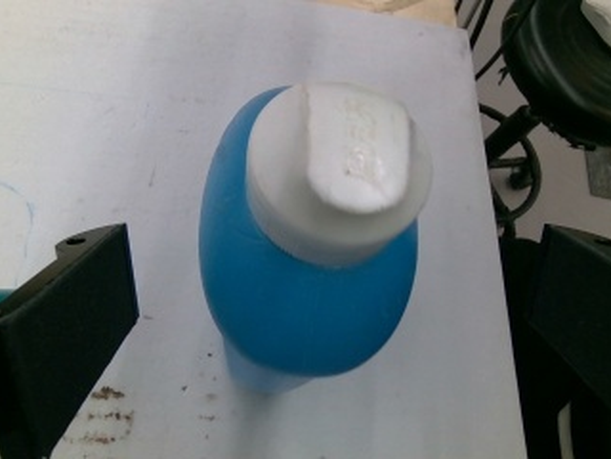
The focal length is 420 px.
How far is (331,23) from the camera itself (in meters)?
0.34

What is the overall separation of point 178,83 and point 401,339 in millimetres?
230

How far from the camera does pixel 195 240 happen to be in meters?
0.26

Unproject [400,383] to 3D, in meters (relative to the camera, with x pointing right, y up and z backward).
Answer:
(0.055, -0.090, -0.244)

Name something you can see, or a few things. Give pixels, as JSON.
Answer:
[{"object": "upright blue bottle", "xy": [310, 278]}]

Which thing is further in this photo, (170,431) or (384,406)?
(384,406)

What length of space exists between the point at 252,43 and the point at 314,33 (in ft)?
0.17

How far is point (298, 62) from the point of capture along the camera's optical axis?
12.47 inches

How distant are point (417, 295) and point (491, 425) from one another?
0.09 meters

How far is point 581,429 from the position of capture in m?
0.34

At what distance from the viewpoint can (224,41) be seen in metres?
0.31

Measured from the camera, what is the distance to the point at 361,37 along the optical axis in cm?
33.7

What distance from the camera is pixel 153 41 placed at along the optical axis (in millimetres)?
301

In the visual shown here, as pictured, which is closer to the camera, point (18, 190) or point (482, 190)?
point (18, 190)

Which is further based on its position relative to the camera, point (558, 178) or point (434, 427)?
point (558, 178)

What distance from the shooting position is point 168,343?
23.0 cm

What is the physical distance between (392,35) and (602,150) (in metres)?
1.17

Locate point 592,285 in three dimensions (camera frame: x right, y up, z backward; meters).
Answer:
(0.056, -0.011, -0.081)
